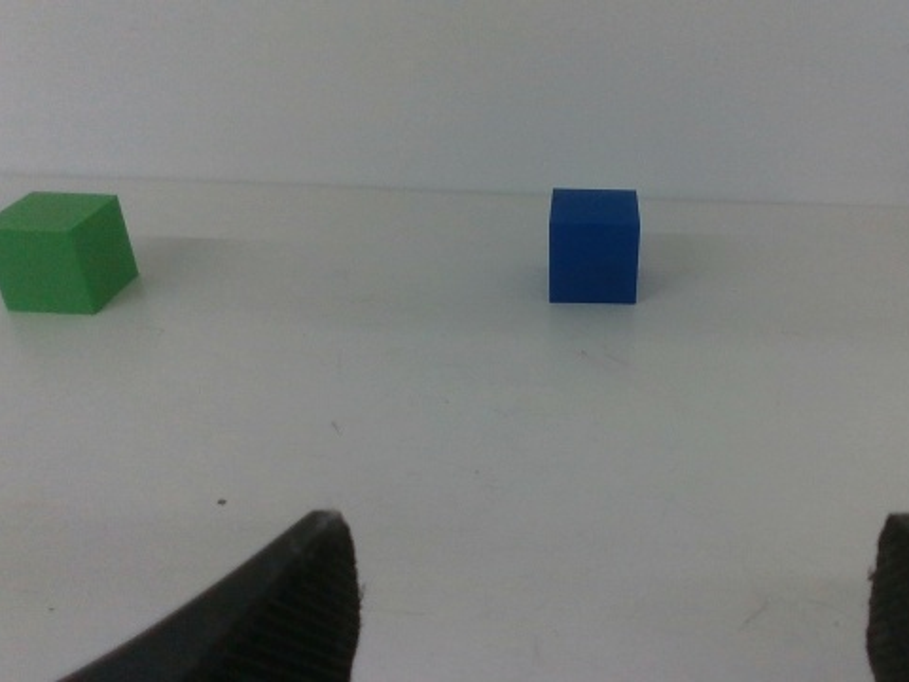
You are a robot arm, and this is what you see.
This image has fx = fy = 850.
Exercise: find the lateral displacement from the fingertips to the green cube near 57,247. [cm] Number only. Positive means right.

-28.0

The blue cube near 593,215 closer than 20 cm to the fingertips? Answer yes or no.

No.

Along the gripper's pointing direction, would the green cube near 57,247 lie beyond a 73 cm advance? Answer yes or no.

No.

